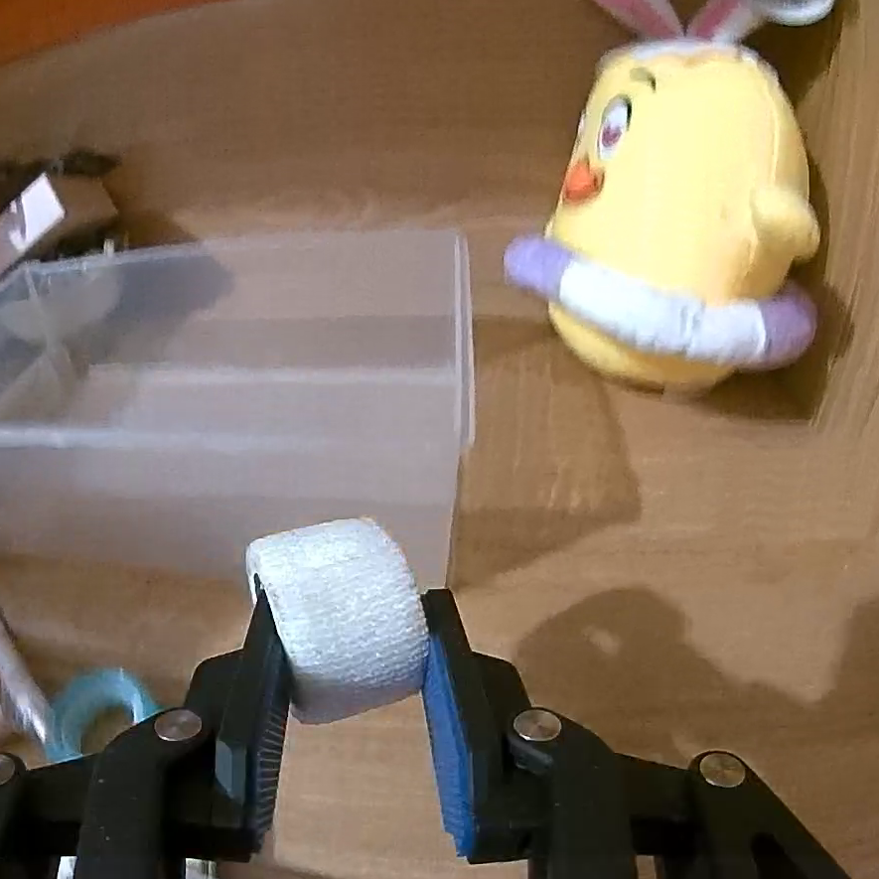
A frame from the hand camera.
How wide does the hand have to open to take the white bandage roll located at [341, 586] in cm?
Answer:
2.5
Which has the larger depth value, the white bandage roll located at [341, 586] or the yellow chick plush?
Answer:
yellow chick plush
Need the white bandage roll located at [341, 586]'s length. Answer in cm.
Answer:
3.6
How far is the yellow chick plush located at [683, 222] away from the white bandage roll located at [341, 586] in cm?
Answer:
21.0
